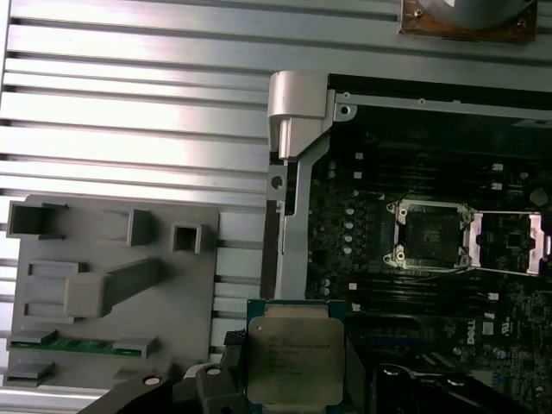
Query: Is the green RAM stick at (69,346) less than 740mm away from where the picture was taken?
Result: yes
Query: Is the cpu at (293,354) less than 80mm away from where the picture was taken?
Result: no
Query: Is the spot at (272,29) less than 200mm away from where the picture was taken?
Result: no
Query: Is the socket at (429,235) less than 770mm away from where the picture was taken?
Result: yes
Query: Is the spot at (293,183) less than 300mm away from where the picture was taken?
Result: yes
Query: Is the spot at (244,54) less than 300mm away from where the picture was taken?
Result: no
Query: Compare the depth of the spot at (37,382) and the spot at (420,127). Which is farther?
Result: spot at (37,382)
